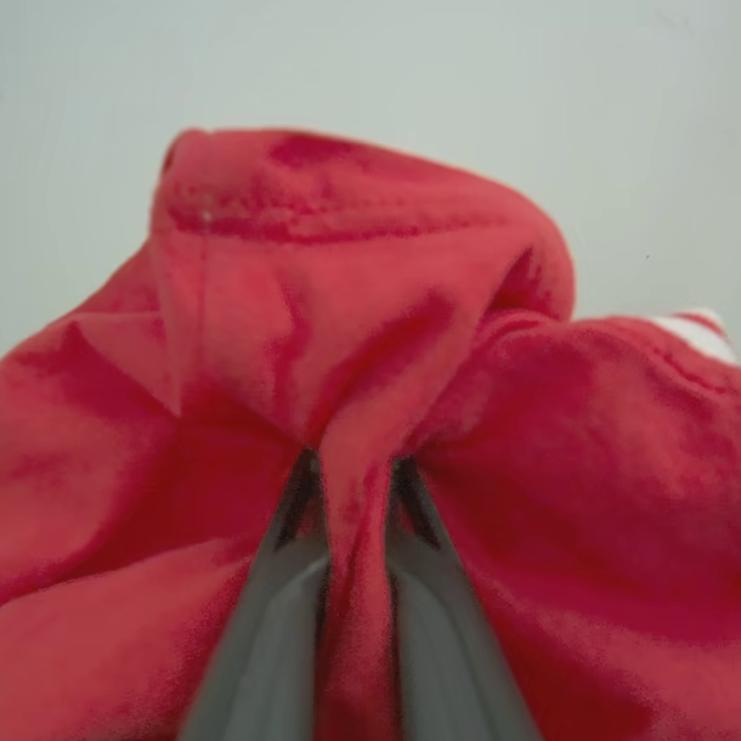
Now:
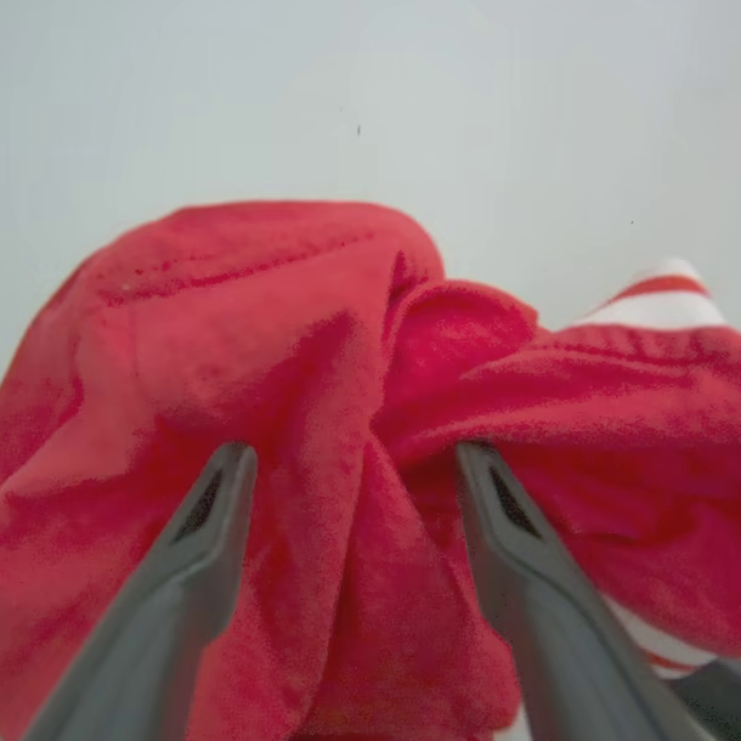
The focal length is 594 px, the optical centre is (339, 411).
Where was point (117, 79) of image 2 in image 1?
[146, 133]
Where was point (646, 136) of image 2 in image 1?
[659, 175]
